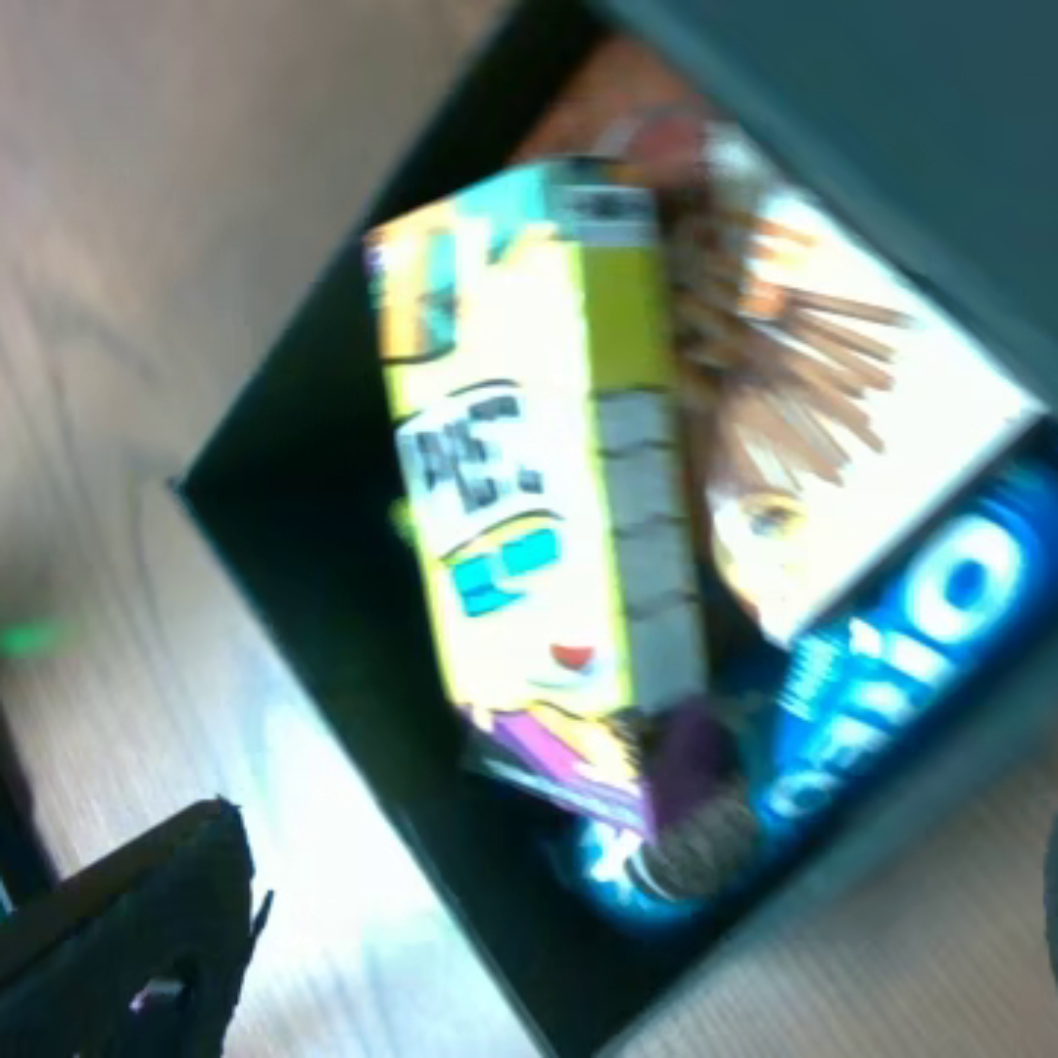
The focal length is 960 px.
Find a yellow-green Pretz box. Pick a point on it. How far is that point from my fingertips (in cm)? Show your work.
Where the fingertips would meet: pixel (633, 874), depth: about 9.5 cm
Yellow-green Pretz box: pixel (515, 274), depth: about 20.6 cm
Ahead = object depth - fingertip depth = 20.6 - 9.5 = 11.1 cm
Right of the fingertips: about -2.6 cm
Down from the fingertips: about -8.9 cm
Distance = sqrt(ahead^2 + right^2 + down^2) = sqrt(11.1^2 + (-2.6)^2 + (-8.9)^2) = 14.5 cm
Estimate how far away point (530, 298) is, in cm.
20.4
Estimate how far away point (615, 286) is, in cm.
20.2
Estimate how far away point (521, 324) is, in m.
0.206
